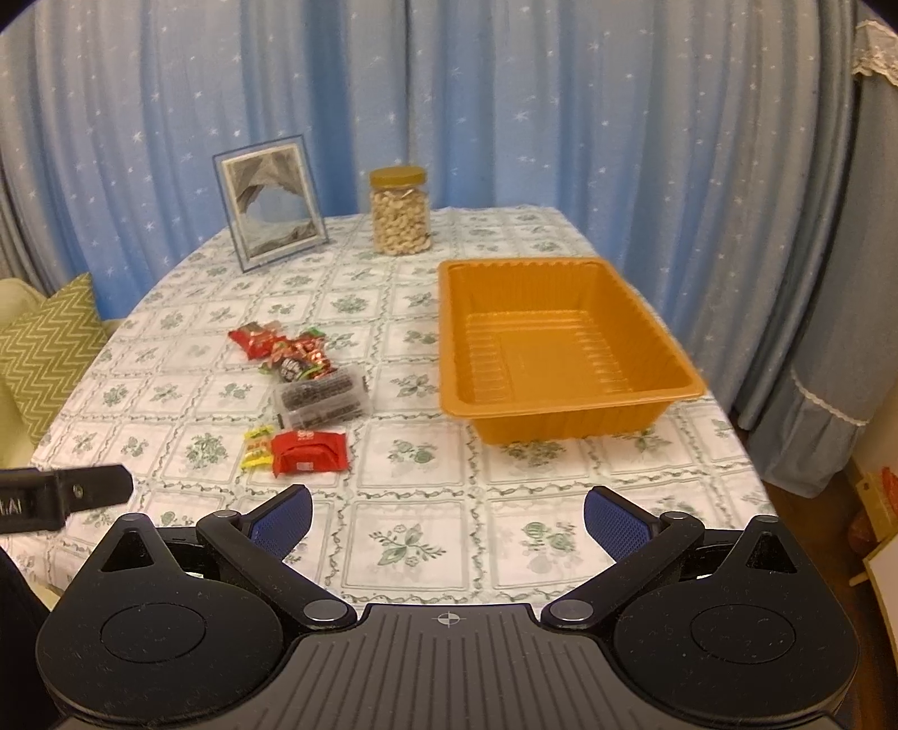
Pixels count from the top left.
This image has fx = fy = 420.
1. Would a negative result for the width of the red packet at pixel column 309, row 452 minus the width of the orange plastic tray at pixel column 562, row 343 indicate a calculation mistake?
A) no
B) yes
A)
2. To slip past the small yellow packet at pixel column 259, row 447 without contact, should the gripper travel along the left or right part of the frame?
A) right
B) left
A)
